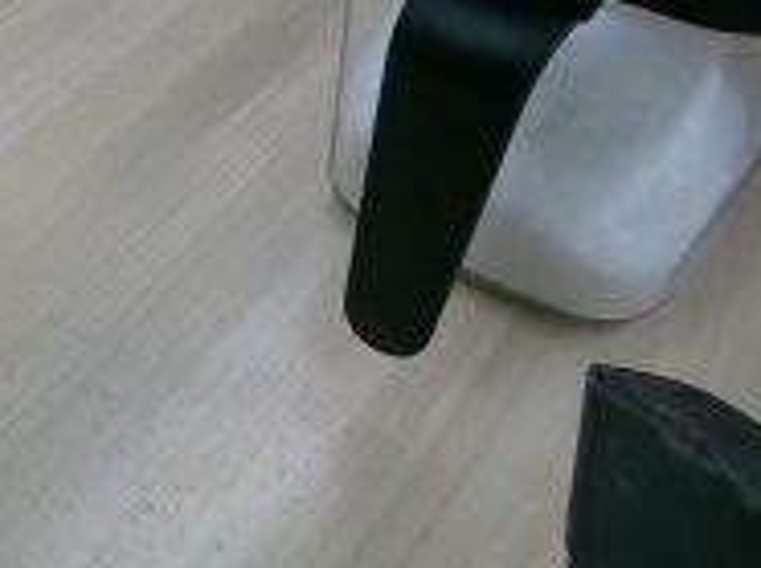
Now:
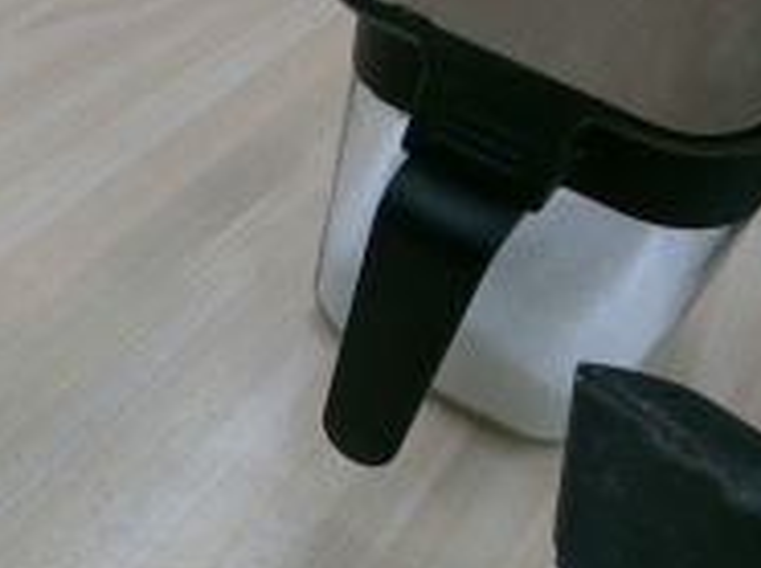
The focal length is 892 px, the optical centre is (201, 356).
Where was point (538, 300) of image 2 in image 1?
[586, 150]
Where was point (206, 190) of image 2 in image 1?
[206, 79]
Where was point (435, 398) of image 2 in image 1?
[470, 282]
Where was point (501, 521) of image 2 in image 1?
[553, 413]
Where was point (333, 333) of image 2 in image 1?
[350, 215]
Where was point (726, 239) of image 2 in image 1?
out of view
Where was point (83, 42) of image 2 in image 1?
out of view
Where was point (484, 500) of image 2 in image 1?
[533, 392]
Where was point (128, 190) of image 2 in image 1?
[120, 85]
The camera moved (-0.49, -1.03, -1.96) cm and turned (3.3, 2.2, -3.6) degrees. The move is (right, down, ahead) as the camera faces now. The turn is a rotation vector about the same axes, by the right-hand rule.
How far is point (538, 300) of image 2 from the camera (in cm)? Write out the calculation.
Same point in image 1: (586, 150)
Lens distortion: small
Corrected for the turn = (586, 150) rotated by (-3.3, -2.2, 3.6) degrees = (552, 229)
Parallax in y = 229 − 300 = -71 px
Pixels from centre = 229 − 356 = -127 px
Depth = (focal length × move down − pixels from centre × move ahead) / parallax = (892 × (-1.03) − (-127) × (-1.96)) / (-71) = (-918.76 − 248.92) / (-71) = -1167.68 / (-71) = 16.4 cm
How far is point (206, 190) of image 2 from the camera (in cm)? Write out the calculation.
Same point in image 1: (206, 79)
Lens distortion: small
Corrected for the turn = (206, 79) rotated by (-3.3, -2.2, 3.6) degrees = (187, 134)
Parallax in y = 134 − 190 = -56 px
Pixels from centre = 134 − 356 = -222 px
Depth = (focal length × move down − pixels from centre × move ahead) / parallax = (892 × (-1.03) − (-222) × (-1.96)) / (-56) = (-918.76 − 435.12) / (-56) = -1353.88 / (-56) = 24.2 cm
